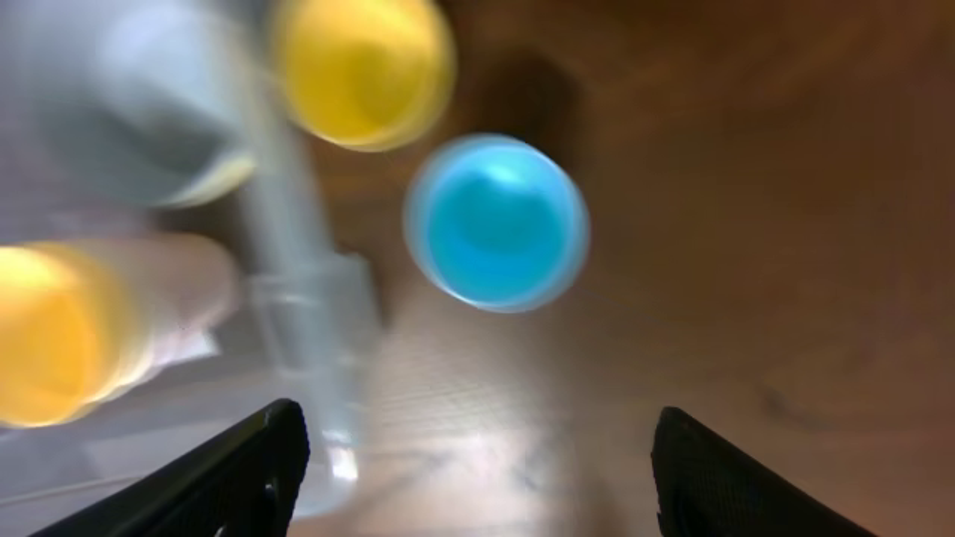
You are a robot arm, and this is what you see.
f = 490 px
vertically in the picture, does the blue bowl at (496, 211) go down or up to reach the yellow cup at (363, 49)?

up

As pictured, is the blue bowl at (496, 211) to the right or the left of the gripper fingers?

right

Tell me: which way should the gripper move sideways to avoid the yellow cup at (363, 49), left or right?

right

